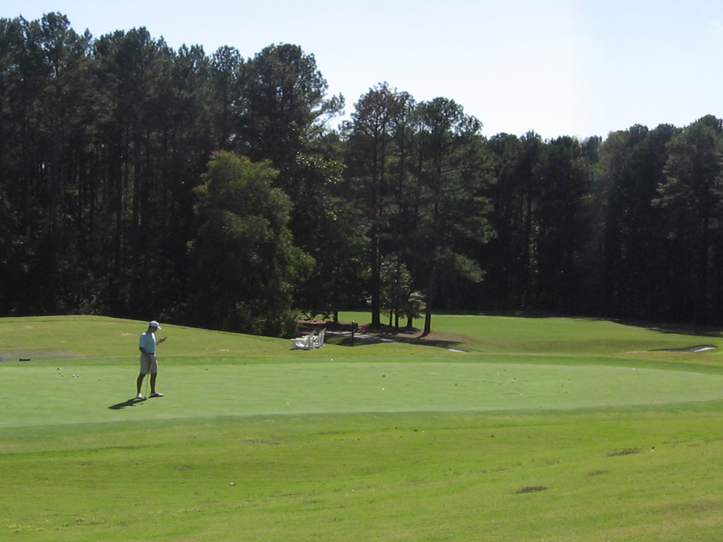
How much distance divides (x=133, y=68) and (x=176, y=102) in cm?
403

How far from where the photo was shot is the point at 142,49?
8153 centimetres

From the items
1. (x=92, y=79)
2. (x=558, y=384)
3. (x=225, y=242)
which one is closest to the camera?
(x=558, y=384)

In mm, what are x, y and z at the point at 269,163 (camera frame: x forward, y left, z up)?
(75321, 6165, 7372)

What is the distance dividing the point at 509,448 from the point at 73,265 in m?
66.2

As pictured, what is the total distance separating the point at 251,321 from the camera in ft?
222

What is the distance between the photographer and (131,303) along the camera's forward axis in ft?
269

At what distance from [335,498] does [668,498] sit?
4.90m

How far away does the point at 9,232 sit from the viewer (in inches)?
3033

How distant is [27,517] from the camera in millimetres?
15056

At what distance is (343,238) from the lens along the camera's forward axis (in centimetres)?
8028

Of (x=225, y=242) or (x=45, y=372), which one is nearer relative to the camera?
(x=45, y=372)

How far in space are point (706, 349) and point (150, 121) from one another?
1718 inches

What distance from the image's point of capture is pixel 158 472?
59.6 ft

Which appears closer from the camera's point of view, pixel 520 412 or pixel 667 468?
pixel 667 468

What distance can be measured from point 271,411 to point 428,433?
3986mm

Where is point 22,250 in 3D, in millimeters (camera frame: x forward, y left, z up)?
(77148, 22916, 1451)

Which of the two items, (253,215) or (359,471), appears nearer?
(359,471)

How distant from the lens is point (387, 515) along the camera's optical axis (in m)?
14.0

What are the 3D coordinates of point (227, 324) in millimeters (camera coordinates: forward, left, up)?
(67790, 8078, -3244)

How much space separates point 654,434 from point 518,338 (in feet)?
177

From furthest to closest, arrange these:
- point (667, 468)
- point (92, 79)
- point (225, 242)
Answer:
1. point (92, 79)
2. point (225, 242)
3. point (667, 468)

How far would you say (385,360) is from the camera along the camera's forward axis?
35369 mm
